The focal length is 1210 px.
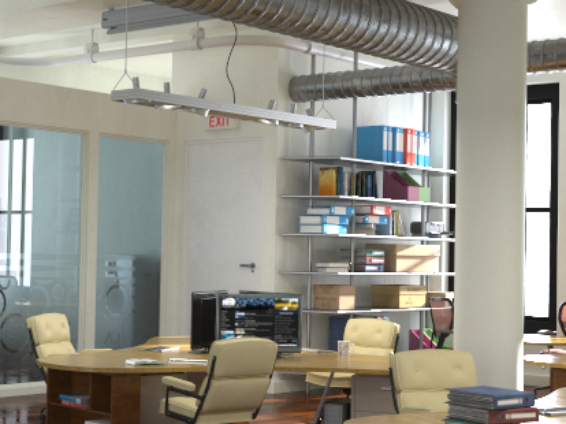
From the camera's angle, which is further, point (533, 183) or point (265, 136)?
point (533, 183)

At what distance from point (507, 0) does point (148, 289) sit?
6.72 meters

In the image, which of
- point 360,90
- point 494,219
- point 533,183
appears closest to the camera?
point 494,219

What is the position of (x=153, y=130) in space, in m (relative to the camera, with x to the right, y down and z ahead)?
(-1.60, -1.01, 15.04)

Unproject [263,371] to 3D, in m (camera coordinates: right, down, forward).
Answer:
(-0.16, 1.20, 9.23)

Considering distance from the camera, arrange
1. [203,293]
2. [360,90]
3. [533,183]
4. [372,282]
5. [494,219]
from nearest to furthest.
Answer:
[494,219]
[203,293]
[360,90]
[372,282]
[533,183]

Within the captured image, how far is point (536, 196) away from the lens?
22.6m

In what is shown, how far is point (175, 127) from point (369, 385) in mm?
5977

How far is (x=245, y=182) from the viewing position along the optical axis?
48.6 feet

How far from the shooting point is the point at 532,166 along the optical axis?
22657 millimetres

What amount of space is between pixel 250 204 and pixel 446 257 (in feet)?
12.7

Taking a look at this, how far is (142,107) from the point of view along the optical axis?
14.9 meters

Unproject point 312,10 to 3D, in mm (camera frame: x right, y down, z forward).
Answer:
(202, -1508, 9259)

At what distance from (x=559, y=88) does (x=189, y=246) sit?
5.26m

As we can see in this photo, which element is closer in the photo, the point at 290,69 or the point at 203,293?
the point at 203,293

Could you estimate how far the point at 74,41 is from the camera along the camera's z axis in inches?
620

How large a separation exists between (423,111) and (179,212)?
357cm

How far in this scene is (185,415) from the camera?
913cm

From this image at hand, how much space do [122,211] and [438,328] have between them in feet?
13.4

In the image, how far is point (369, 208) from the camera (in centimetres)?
1512

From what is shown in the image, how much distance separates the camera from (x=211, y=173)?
1511cm

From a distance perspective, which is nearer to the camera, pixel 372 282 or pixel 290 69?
pixel 290 69

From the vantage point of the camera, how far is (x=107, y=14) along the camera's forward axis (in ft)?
40.7
